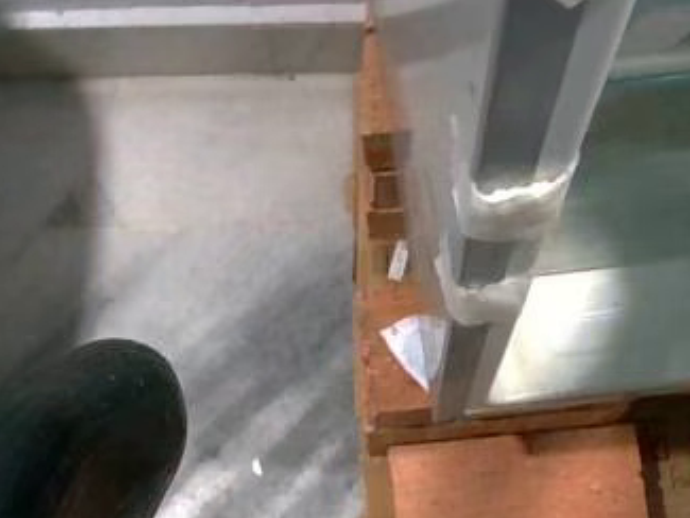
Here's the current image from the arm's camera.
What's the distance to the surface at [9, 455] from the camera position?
7.2 cm.

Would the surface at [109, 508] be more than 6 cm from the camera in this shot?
Yes.

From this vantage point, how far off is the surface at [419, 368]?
58.2 cm.

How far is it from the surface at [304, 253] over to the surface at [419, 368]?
28.9 cm.

